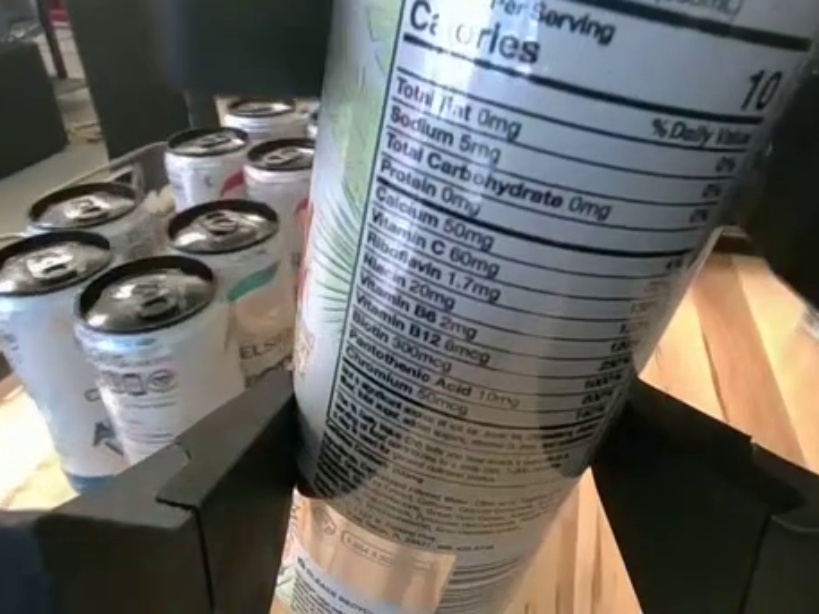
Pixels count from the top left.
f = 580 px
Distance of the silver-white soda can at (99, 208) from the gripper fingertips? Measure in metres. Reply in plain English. It's 0.242 metres.
